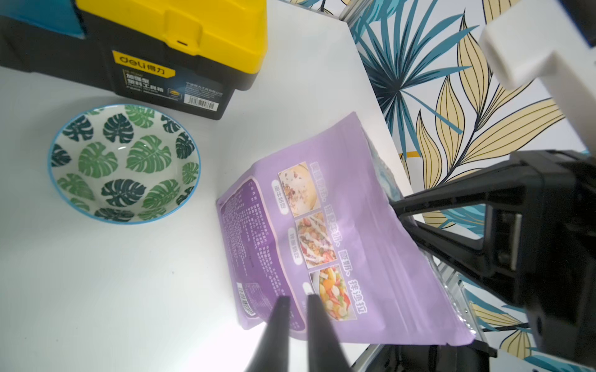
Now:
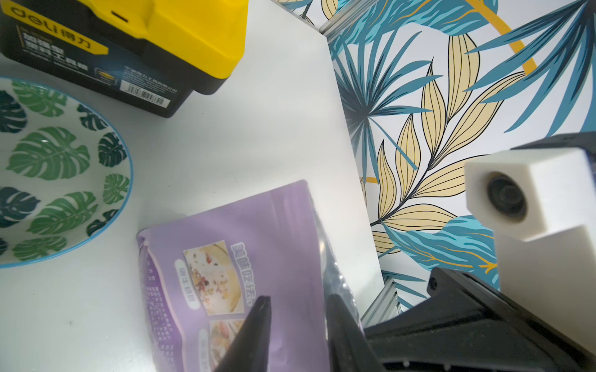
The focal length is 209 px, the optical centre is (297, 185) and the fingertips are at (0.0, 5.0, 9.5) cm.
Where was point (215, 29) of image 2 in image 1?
[244, 34]
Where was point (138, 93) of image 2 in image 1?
[196, 103]
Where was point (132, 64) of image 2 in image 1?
[191, 79]
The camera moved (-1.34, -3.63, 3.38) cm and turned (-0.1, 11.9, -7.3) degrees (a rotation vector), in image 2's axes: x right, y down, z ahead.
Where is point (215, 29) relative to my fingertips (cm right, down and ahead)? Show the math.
Match in image 1: (244, 34)
Lens distortion: small, but non-square pixels can throw off triangulation
Depth by eye ≈ 15.0 cm
Right of the camera ≈ -5.9 cm
Down from the camera ≈ -10.5 cm
Offset = (right, down, depth) - fingertips = (-5.9, -10.5, 15.0) - (0.0, 5.0, 9.5) = (-5.9, -15.5, 5.5) cm
Between the fingers? no
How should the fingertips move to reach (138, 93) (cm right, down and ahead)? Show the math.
Match in image 1: (196, 103)
Lens distortion: small
Without the rotation = (196, 103) rotated by (0.1, -11.9, 7.3) degrees = (149, 75)
Shift in y = 75 - 93 = -18 px
Pixels from centre = 75 - 185 = -110 px
Depth = (focal length · move down - pixels from centre · move ahead) / shift = (209 · (-3.63) - (-110) · 3.38) / (-18) = (-758.67 - (-371.8)) / (-18) = -386.87 / (-18) = 21.5 cm
Right of the camera ≈ -16.4 cm
Down from the camera ≈ -8.9 cm
Offset = (right, down, depth) - fingertips = (-16.4, -8.9, 21.5) - (0.0, 5.0, 9.5) = (-16.4, -13.9, 12.0) cm
Between the fingers? no
